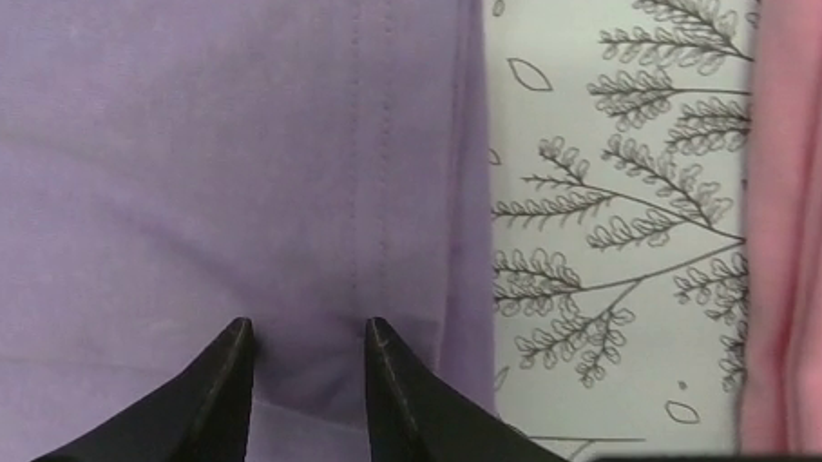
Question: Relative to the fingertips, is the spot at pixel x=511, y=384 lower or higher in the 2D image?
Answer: Lower

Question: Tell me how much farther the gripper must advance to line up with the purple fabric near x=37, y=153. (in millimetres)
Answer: 40 millimetres

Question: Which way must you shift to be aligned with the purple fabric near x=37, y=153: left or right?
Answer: Left

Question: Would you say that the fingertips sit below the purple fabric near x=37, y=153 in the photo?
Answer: Yes

